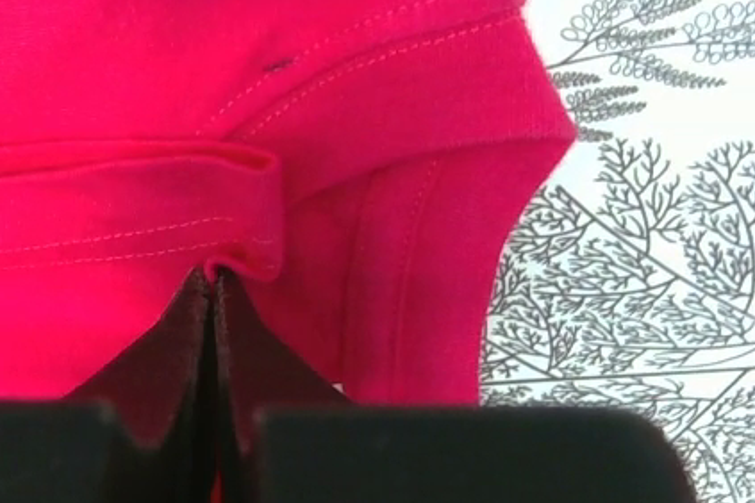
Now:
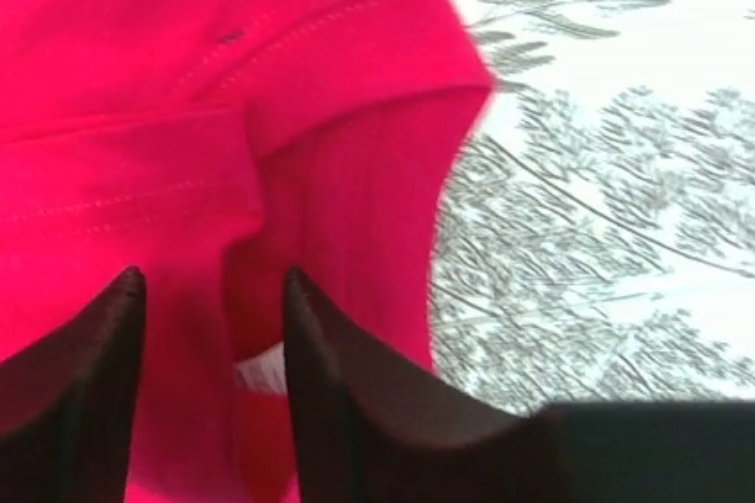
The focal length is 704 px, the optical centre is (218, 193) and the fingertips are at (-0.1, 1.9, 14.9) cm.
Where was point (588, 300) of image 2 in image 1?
[659, 369]
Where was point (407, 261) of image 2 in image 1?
[460, 315]
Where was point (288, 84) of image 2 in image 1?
[338, 121]
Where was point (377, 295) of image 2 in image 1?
[424, 347]
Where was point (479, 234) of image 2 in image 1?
[543, 292]
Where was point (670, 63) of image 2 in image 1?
out of view
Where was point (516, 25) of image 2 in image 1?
[605, 68]
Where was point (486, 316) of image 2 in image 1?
[543, 378]
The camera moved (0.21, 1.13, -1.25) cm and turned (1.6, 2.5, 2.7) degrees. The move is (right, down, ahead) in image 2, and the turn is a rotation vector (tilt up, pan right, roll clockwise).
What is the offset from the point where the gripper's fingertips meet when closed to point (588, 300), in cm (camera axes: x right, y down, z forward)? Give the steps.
Match in image 1: (659, 369)
Lens distortion: small
Corrected for the turn = (659, 369) rotated by (-1.6, -2.5, -2.7) degrees = (628, 365)
Disparity in y = 365 - 300 = 65 px
Pixels from centre = 365 - 193 = 172 px
Depth = (focal length * move down - pixels from centre * move ahead) / disparity = (704 * 1.13 - 172 * (-1.25)) / 65 = (795.52 - (-215)) / 65 = 1010.52 / 65 = 15.5 cm
Right of the camera = (x - centre x) * depth / focal length = (588 - 218) * 15.5 / 704 = 8.1 cm
Down from the camera = (y - centre y) * depth / focal length = (300 - 193) * 15.5 / 704 = 2.4 cm
Offset = (right, down, depth) - fingertips = (8.1, 2.4, 15.5) - (-0.1, 1.9, 14.9) = (8.2, 0.5, 0.6) cm
Would the fingertips close on that exact spot? no
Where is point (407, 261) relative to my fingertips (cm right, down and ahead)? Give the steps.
Match in image 1: (460, 315)
Lens distortion: small
Corrected for the turn = (460, 315) rotated by (-1.6, -2.5, -2.7) degrees = (433, 323)
Disparity in y = 323 - 261 = 62 px
Pixels from centre = 323 - 193 = 130 px
Depth = (focal length * move down - pixels from centre * move ahead) / disparity = (704 * 1.13 - 130 * (-1.25)) / 62 = (795.52 - (-162.5)) / 62 = 958.02 / 62 = 15.5 cm
Right of the camera = (x - centre x) * depth / focal length = (407 - 218) * 15.5 / 704 = 4.2 cm
Down from the camera = (y - centre y) * depth / focal length = (261 - 193) * 15.5 / 704 = 1.5 cm
Offset = (right, down, depth) - fingertips = (4.2, 1.5, 15.5) - (-0.1, 1.9, 14.9) = (4.3, -0.4, 0.6) cm
Would the fingertips close on that exact spot? maybe
